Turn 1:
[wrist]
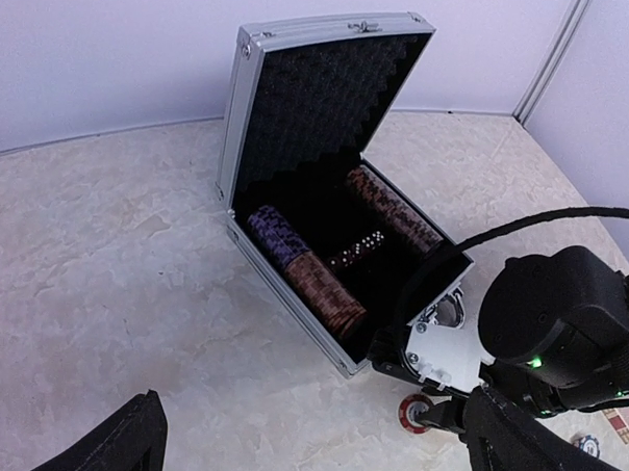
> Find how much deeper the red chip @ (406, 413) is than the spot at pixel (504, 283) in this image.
approximately 14.2 cm
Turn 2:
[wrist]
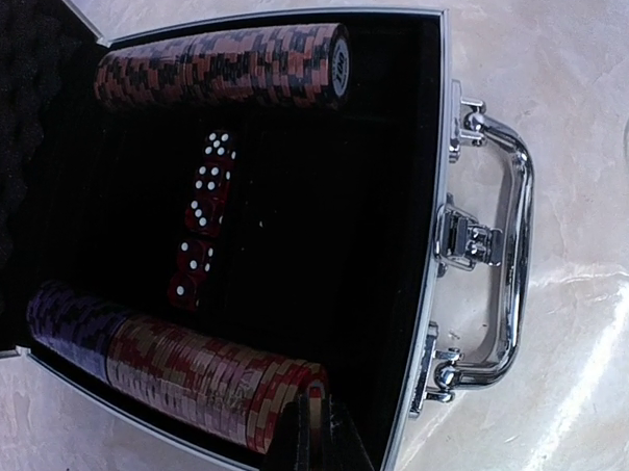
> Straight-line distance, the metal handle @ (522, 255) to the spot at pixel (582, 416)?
approximately 8.1 cm
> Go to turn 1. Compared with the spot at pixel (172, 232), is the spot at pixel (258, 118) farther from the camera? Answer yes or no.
no
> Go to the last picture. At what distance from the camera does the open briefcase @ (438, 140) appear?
approximately 12.5 cm
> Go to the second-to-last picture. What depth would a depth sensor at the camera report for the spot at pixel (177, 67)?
approximately 45.8 cm
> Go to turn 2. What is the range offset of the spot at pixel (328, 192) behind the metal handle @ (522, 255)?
approximately 2.6 cm
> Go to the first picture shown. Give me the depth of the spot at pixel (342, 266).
approximately 38.6 cm
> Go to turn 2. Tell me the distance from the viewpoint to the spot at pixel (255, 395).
approximately 11.5 cm
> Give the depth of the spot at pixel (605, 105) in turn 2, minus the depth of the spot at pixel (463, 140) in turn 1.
-49.5 cm
